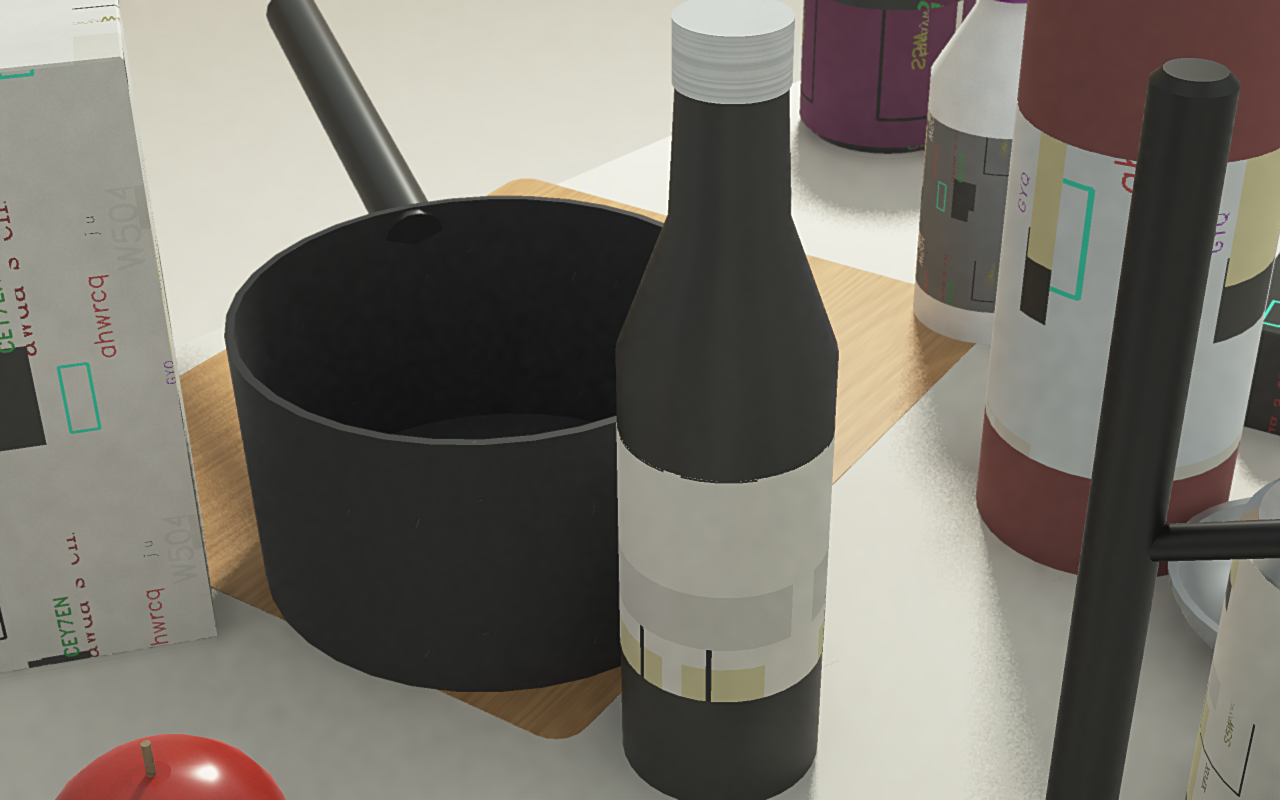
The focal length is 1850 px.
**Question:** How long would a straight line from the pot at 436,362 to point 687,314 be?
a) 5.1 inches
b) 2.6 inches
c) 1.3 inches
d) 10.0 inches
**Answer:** d

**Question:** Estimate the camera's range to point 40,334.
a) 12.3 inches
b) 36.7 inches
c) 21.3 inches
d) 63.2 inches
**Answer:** c

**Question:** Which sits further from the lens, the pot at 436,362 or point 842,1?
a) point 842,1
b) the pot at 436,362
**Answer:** a

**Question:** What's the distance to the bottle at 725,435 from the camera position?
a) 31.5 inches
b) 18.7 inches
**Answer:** b

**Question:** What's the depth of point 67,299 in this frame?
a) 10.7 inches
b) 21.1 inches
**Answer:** b

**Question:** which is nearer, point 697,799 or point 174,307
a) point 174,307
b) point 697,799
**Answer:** b

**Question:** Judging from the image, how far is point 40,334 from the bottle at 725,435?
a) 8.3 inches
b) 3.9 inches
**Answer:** a

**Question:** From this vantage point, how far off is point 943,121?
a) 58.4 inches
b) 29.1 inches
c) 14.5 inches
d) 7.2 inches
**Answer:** b

